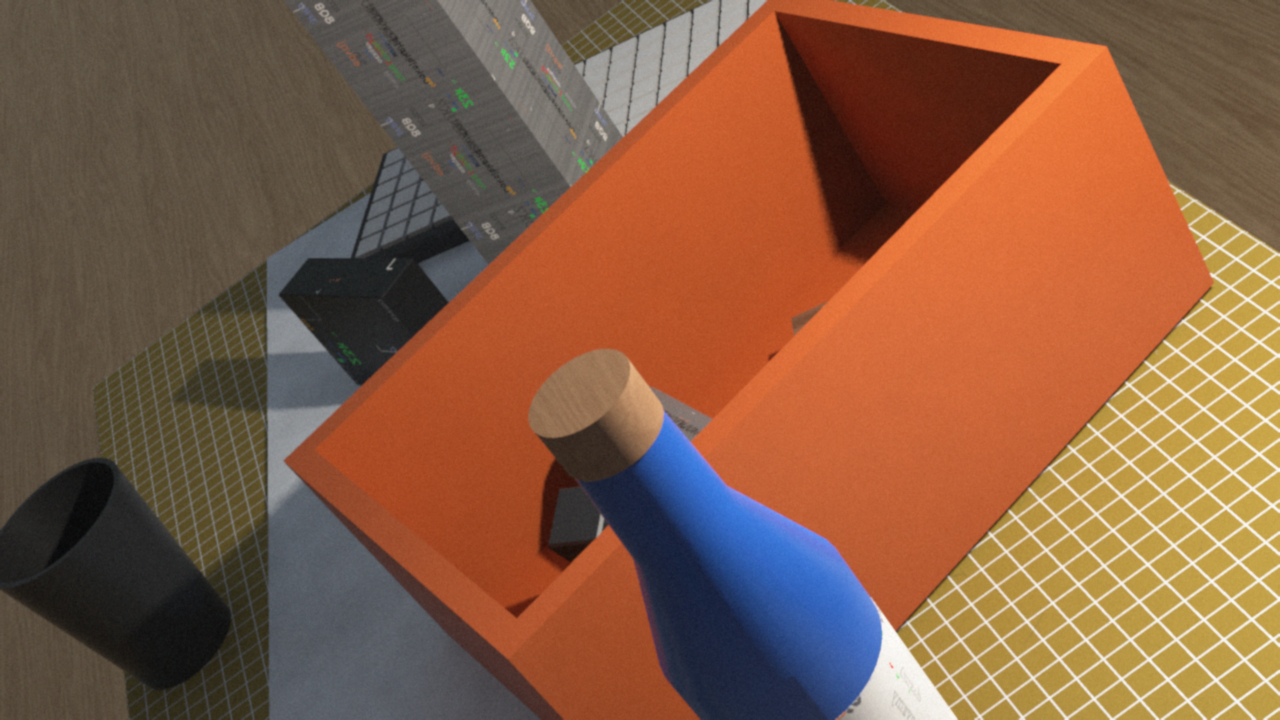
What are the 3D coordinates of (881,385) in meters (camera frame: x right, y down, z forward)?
(0.084, 0.009, 0.609)

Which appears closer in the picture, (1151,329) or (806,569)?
(806,569)

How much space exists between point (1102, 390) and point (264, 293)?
630 millimetres

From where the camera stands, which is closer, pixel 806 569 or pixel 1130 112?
pixel 806 569

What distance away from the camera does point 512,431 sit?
0.76 m

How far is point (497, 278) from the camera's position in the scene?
734 mm

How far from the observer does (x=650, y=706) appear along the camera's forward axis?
59.3 cm

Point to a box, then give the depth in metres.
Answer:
(362, 307), 0.897 metres

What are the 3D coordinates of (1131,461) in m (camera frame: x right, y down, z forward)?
(0.182, 0.038, 0.648)

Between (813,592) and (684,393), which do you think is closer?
(813,592)

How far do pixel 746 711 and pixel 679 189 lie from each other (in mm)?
343

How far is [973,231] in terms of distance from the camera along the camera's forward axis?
0.61 m

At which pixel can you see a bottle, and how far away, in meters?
[725, 567], 0.458 meters

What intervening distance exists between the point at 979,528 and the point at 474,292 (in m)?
0.23

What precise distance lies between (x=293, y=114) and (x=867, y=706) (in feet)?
9.14

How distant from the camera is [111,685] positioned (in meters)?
2.12

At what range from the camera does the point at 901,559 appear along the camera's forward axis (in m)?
0.64

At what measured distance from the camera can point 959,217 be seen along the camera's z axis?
23.88 inches

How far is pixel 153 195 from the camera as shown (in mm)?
3210
